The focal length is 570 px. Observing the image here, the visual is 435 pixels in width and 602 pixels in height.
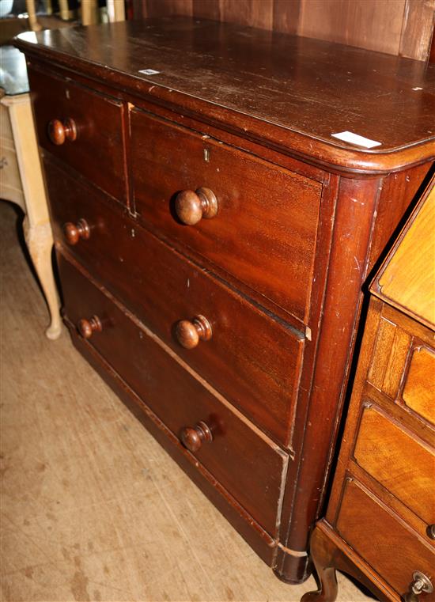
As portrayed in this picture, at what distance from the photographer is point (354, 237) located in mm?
728

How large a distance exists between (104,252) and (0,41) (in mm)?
1439

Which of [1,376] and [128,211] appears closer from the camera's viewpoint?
[128,211]

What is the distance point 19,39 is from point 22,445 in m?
1.02

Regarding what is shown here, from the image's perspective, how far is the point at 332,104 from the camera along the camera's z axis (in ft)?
2.67

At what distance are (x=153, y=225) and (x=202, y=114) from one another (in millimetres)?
325

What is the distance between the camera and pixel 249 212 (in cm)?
84

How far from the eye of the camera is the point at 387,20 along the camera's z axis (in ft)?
3.59

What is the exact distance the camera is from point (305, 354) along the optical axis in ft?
2.83

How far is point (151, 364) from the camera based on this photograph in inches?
53.0

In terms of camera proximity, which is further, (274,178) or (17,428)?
(17,428)

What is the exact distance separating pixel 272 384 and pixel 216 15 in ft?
3.37

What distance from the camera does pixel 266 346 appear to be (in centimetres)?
92

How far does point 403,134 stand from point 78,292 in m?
1.10

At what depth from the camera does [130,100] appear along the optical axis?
1.01m

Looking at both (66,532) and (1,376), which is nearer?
(66,532)

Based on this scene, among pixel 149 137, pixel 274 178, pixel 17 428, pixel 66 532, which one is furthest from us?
pixel 17 428

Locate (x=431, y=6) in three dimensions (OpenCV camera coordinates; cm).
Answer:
(38, -53, 102)

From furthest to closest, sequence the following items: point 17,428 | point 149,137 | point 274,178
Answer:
point 17,428 > point 149,137 > point 274,178

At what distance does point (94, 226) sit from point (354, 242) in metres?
0.78

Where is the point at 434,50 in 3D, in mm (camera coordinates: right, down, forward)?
(395, -456, 1041)

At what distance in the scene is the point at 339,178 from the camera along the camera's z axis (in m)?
0.69

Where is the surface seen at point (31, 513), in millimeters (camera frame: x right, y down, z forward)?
(-448, 510, 1375)
